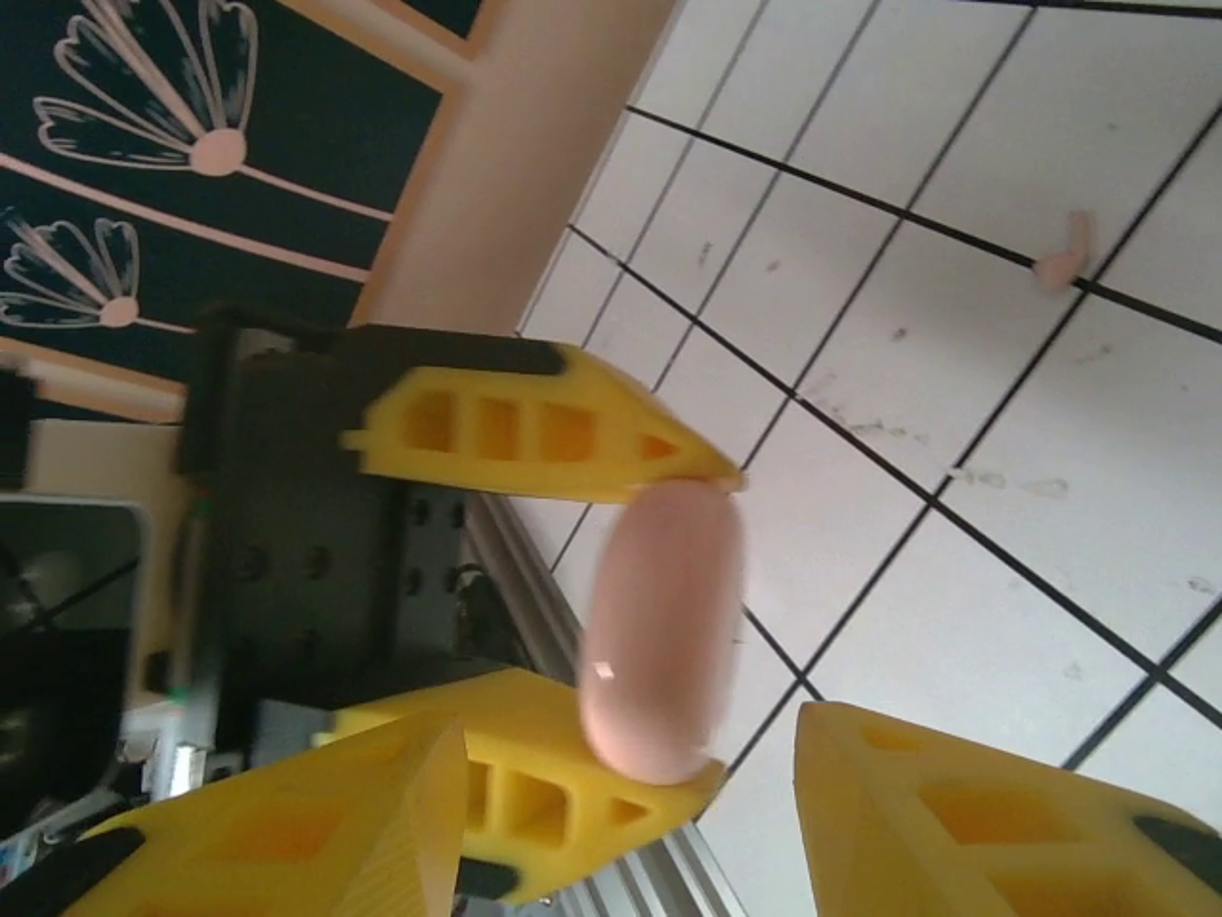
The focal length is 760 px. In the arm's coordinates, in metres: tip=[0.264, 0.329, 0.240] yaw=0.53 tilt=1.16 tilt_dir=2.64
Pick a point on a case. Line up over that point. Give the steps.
Case: at (663, 629)
Where the gripper would land: (1206, 783)
Gap right in the picture ~ -0.002 m
Gap up in the picture ~ 0.016 m
Picture right, in the arm's axes = (cos(yaw), sin(yaw)) = (cos(0.53), sin(0.53)) = (0.863, 0.506)
Picture up, in the arm's axes = (-sin(yaw), cos(yaw)) = (-0.506, 0.863)
Move = gap right * picture right + gap up * picture up = -0.002 * (0.863, 0.506) + 0.016 * (-0.506, 0.863) = (-0.010, 0.013) m
Target = tip + move = (0.264, 0.329) + (-0.010, 0.013) = (0.254, 0.342) m
Distance to move = sqrt((-0.010)**2 + 0.013**2) = 0.016 m
Lined up before moving (within 0.02 m)? 0.016 < 0.02, so yes
